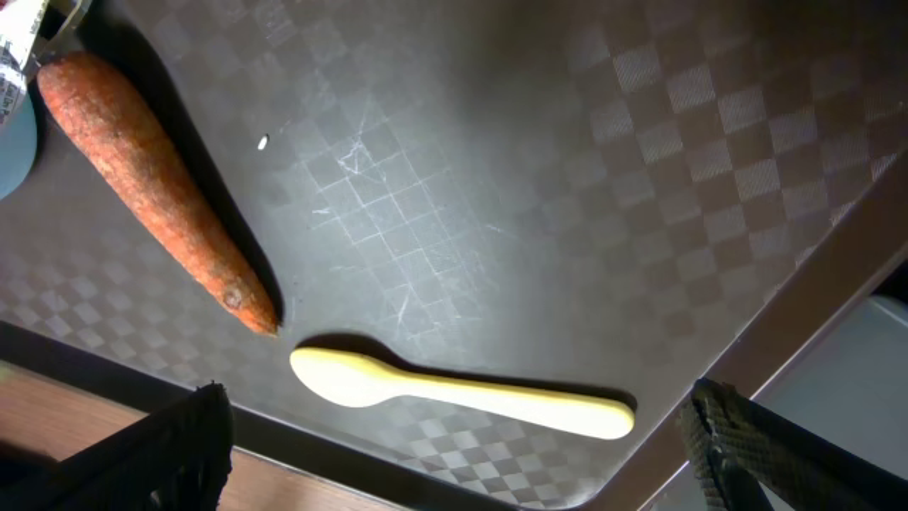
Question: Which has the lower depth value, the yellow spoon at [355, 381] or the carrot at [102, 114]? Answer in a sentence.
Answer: It looks like the carrot is nearer.

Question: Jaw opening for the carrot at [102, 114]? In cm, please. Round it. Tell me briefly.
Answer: Just about 2 cm.

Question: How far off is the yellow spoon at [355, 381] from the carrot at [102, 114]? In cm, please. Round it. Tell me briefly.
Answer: Around 14 cm.

